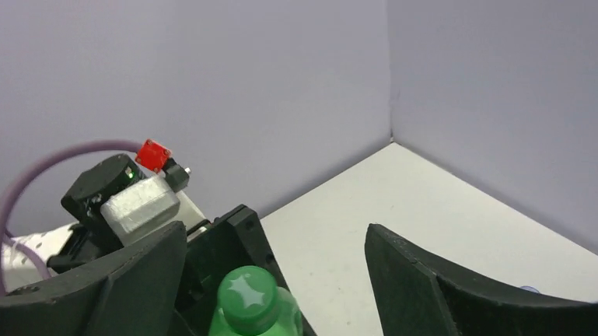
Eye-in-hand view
Looking at the picture, are the fingertips to the right or to the left of the green cap at (x=248, y=299)?
(a) right
(b) left
a
So if the green bottle at (x=255, y=334) were to go to where the green cap at (x=248, y=299) is, what's that move in the camera's left/right, up/down and forward/back?
(a) left by 0.00 m, down by 0.02 m and back by 0.01 m
(b) left by 0.00 m, up by 0.02 m and back by 0.01 m
b
